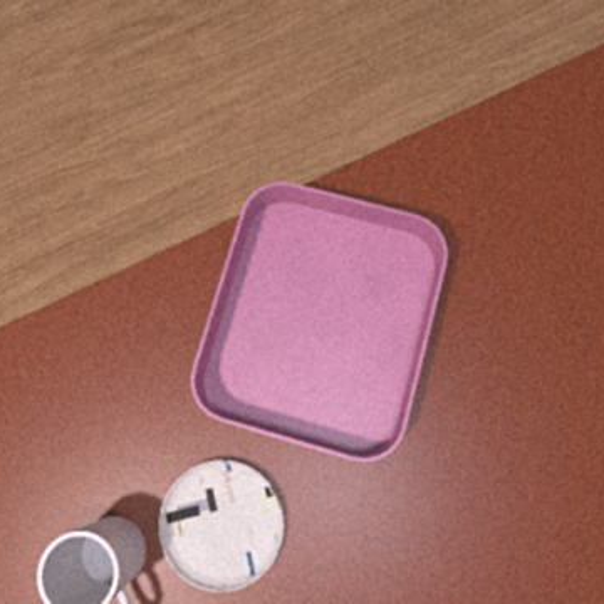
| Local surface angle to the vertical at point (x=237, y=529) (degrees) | 90 |
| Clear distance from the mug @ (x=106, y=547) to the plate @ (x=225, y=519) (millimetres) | 22 |
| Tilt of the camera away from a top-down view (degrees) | 11 |
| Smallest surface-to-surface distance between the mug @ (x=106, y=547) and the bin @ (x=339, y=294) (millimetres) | 154 |
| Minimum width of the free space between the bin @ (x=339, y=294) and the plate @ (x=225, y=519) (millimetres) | 41 |
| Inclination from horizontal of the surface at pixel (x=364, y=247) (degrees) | 0 |
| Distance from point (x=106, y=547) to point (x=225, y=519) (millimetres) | 142 |
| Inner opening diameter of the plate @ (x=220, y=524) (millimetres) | 137 |
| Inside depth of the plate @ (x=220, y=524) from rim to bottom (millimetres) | 12 |
